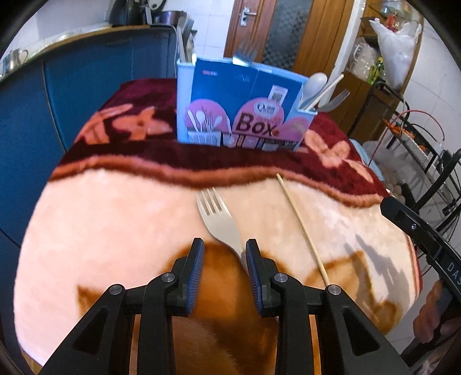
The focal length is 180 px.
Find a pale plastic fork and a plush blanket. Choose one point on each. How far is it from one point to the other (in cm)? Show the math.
Pale plastic fork: at (218, 220), depth ≈ 15.9 cm
Plush blanket: at (115, 214), depth ≈ 14.4 cm
Gap in the image plane ≈ 9.7 cm
Depth gap = 15.9 − 14.4 = 1.5 cm
Straight-line distance = √(gap in the image plane² + depth gap²) = √(9.7² + 1.5²) = 9.8 cm
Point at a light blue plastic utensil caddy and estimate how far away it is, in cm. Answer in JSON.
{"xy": [186, 69], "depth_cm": 14.8}
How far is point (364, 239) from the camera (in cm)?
17.1
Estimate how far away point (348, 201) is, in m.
0.208
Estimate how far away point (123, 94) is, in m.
0.309
